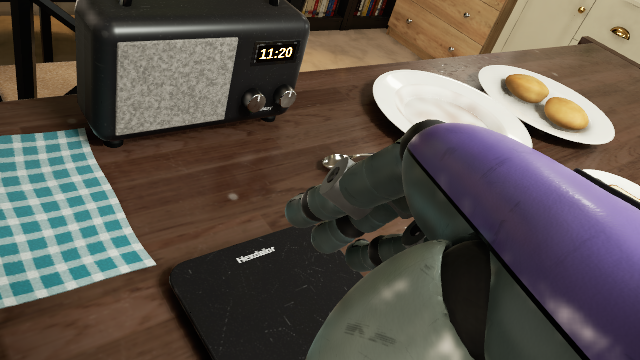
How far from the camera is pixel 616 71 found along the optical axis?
1320 mm

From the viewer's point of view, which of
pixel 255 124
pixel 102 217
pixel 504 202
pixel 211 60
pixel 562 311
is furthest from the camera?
pixel 255 124

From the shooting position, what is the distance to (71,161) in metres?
0.531

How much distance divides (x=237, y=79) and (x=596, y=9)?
257.6cm

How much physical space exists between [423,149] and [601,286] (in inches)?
2.27

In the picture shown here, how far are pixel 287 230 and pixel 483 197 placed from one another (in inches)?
17.04

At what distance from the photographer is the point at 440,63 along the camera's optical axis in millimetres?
1030

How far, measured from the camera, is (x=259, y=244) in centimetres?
48.9

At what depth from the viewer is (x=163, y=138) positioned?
1.981 ft

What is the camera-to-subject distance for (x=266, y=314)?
0.429m

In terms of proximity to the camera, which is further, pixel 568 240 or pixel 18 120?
pixel 18 120

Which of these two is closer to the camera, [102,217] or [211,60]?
[102,217]

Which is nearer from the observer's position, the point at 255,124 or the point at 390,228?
the point at 390,228

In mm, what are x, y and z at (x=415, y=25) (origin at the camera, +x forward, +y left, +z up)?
(3437, -653, 1056)

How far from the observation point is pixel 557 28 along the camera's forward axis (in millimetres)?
2726

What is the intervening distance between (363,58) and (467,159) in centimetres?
323.4

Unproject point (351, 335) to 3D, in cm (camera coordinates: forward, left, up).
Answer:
(8.5, -0.5, -2.6)

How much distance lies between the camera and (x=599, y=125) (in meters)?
0.945

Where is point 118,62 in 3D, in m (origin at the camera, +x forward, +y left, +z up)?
(0.487, 0.195, 0.114)

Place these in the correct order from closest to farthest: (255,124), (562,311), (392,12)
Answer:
(562,311)
(255,124)
(392,12)

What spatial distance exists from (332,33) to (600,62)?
89.67 inches

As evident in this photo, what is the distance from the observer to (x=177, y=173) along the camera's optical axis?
22.16 inches

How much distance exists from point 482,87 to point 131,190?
0.663 meters
